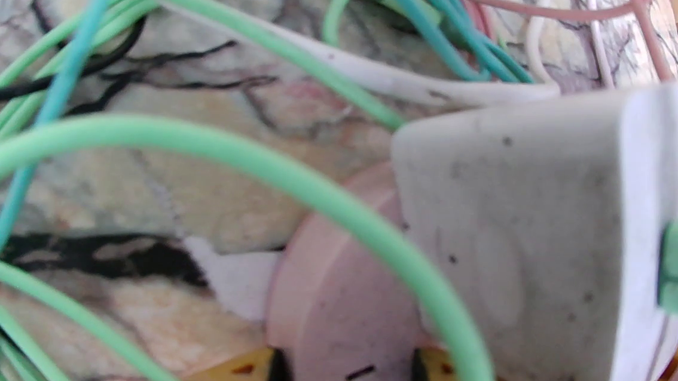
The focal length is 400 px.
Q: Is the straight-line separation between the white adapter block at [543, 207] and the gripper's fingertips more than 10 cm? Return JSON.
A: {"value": false}
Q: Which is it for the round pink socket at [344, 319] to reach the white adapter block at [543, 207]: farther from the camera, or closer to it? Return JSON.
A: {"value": "closer"}
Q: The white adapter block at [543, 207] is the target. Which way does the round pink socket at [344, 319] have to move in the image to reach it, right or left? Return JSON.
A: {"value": "right"}
